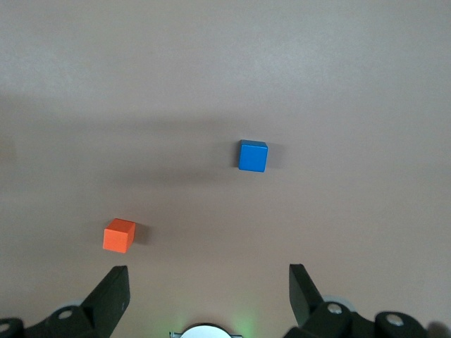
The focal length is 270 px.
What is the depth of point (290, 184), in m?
0.57
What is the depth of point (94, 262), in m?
0.65
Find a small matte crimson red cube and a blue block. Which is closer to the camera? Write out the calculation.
Small matte crimson red cube: at (120, 232), depth ≈ 56.5 cm
Blue block: at (254, 151), depth ≈ 51.0 cm
Comparison: 51.0 < 56.5
Answer: blue block
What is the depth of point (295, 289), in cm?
13.7
